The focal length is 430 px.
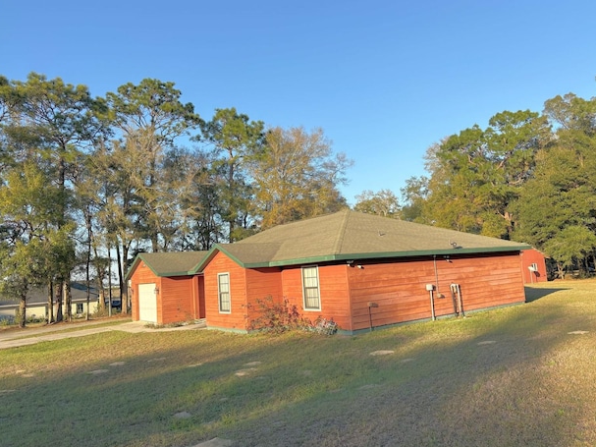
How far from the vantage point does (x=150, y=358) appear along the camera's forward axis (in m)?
11.1

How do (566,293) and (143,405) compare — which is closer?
(143,405)

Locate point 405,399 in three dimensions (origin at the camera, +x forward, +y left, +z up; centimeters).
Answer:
(530, -131, -215)

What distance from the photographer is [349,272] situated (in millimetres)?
11820

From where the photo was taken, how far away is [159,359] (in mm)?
10838

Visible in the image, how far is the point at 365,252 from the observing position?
39.1 ft

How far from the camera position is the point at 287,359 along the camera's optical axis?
367 inches

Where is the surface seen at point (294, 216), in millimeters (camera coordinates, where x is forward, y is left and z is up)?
(31880, 285, 508)

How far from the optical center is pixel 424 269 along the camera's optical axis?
13.5 meters

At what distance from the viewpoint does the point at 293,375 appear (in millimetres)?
7653

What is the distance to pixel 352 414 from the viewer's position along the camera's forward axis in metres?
4.93

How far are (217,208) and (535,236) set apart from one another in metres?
25.2

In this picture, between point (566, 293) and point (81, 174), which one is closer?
point (566, 293)

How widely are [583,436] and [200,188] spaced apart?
30722 millimetres

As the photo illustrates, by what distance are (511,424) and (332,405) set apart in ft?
6.94

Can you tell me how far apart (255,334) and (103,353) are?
173 inches

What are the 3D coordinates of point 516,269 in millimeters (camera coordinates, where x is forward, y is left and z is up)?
(16330, -8330, -1755)

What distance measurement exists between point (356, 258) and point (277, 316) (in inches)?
142

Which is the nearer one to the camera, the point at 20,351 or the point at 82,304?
the point at 20,351

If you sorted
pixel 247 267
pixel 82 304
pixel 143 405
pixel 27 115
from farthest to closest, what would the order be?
1. pixel 82 304
2. pixel 27 115
3. pixel 247 267
4. pixel 143 405

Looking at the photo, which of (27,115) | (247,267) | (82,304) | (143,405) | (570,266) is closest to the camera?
(143,405)

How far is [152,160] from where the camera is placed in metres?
29.1

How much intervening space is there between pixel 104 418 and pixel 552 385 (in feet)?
19.3
